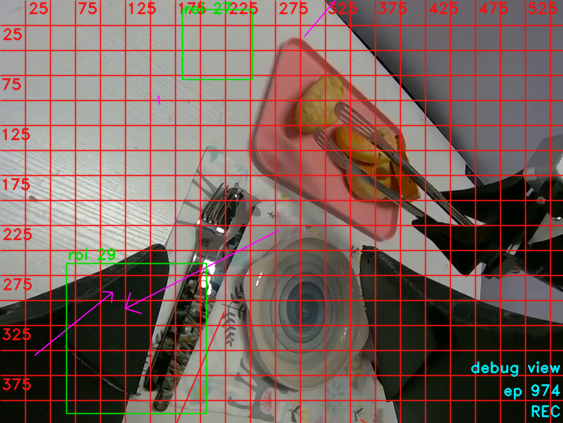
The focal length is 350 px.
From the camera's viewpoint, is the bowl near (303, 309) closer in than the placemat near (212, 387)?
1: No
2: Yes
1
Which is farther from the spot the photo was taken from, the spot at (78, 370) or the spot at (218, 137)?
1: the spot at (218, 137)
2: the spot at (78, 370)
1
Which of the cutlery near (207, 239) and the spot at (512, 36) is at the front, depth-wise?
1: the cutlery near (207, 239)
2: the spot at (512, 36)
1
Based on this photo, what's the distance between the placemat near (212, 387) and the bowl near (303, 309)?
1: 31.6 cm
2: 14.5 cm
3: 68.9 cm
2
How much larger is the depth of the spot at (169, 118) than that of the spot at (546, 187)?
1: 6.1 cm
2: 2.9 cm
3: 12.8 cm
3
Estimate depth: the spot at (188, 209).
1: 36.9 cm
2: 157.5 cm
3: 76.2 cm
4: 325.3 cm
1
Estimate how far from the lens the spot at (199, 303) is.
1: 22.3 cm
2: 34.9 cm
2
